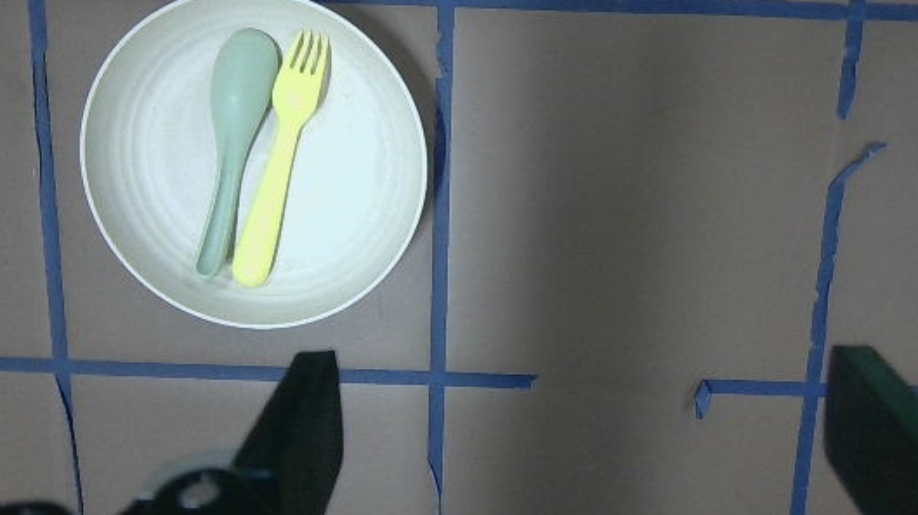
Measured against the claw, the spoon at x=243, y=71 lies left.
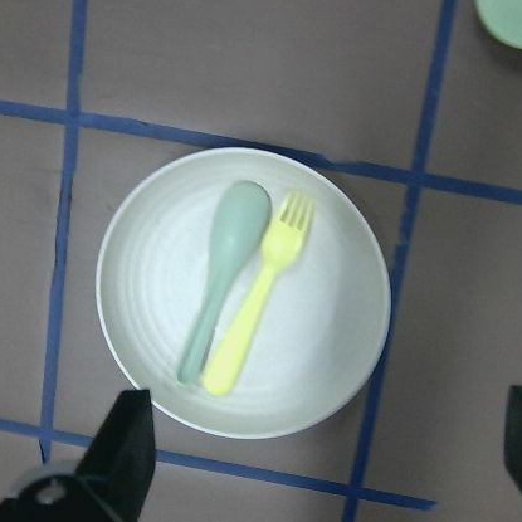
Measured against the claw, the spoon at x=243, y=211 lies left.
